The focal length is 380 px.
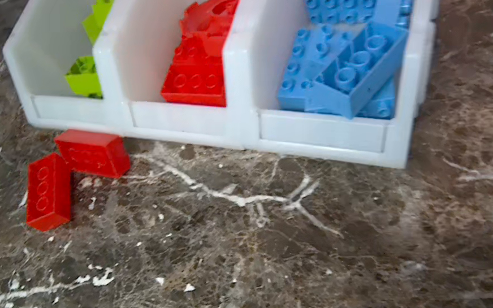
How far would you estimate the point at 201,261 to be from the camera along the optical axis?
0.30 meters

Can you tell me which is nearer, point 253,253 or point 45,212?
point 253,253

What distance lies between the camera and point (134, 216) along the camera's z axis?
13.56 inches

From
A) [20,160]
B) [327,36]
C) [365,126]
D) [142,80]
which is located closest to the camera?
[365,126]

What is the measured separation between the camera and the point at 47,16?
1.378 ft

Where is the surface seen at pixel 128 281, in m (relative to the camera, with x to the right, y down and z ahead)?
(-0.098, 0.101, 0.313)

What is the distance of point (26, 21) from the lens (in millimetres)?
402

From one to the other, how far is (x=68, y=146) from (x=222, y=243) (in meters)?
0.18

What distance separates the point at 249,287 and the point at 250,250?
0.03m

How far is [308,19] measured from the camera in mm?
369

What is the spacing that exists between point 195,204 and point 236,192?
3.8cm

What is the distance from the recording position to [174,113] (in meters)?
0.32

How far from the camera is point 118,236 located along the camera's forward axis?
34.0cm

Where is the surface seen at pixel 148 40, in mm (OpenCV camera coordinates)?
(-84, -87, 363)

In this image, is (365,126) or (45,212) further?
(45,212)

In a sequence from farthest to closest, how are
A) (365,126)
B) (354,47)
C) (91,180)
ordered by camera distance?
(91,180) → (354,47) → (365,126)

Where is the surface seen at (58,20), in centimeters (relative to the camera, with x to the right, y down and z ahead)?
(-18.7, -11.9, 43.1)

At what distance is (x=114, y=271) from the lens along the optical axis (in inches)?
12.74

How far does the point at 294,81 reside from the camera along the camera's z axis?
0.32 meters

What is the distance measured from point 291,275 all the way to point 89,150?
0.21m

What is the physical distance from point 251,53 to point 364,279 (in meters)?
0.16

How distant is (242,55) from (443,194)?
166mm

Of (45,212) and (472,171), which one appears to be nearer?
(472,171)
